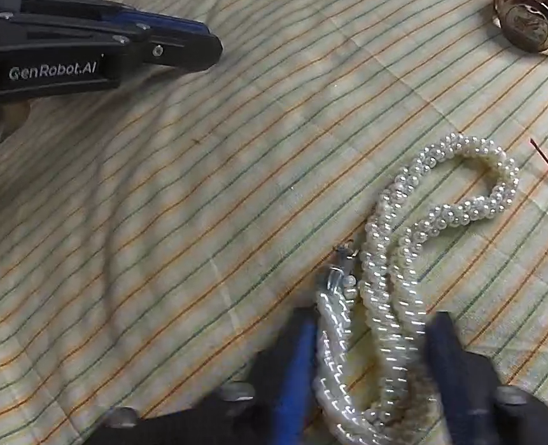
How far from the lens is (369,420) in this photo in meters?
0.104

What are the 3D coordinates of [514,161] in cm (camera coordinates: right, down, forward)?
(9.0, -2.4, 12.7)

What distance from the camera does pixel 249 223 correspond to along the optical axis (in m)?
0.142

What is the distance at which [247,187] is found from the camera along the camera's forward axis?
148mm

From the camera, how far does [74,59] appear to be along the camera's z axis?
0.359ft

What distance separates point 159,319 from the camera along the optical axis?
13.4cm

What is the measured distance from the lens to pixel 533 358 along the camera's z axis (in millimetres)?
100

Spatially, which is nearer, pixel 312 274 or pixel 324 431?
pixel 324 431

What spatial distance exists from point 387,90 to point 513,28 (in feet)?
0.277

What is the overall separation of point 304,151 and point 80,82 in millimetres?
88

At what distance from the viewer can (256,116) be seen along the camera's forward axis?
0.161 m

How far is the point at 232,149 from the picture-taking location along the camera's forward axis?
0.157 meters

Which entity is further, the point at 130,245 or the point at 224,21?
the point at 224,21

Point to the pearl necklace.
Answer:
[429, 221]

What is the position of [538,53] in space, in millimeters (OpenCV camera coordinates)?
(128, -87, 150)

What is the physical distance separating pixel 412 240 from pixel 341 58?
9.3 cm

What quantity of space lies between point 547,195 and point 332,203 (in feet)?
0.270

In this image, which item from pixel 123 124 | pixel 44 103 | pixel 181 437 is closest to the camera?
pixel 181 437
